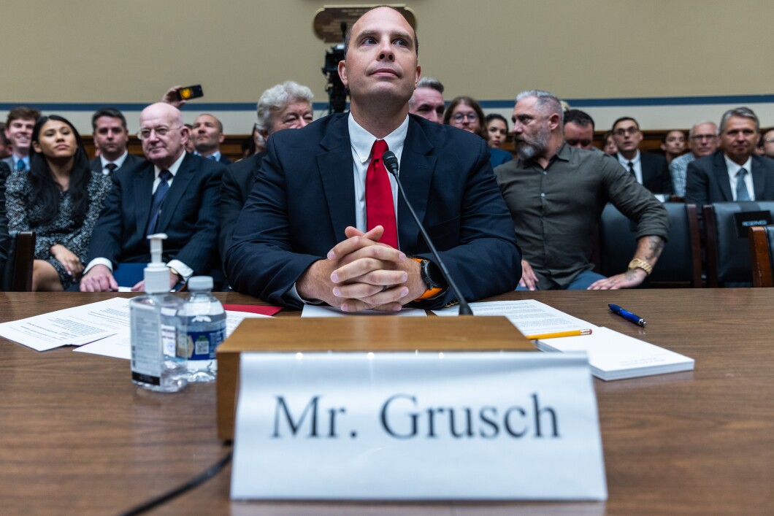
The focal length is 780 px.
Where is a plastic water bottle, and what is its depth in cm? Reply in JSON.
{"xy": [201, 330], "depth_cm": 83.5}
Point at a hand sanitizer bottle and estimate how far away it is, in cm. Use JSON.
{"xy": [155, 329], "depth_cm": 79.8}
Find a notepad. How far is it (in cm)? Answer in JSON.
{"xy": [620, 355], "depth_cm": 91.0}
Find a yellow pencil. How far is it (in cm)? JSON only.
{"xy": [558, 334], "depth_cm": 98.4}
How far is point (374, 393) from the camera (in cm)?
66.8
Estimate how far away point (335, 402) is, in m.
0.664
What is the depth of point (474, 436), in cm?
65.1
